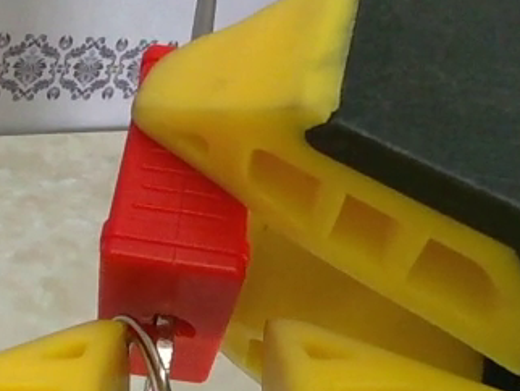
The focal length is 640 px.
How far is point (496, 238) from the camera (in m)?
0.067
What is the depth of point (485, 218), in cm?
6.7
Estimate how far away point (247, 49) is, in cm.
9.3
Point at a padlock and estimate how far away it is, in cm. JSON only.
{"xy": [170, 241], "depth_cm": 8.8}
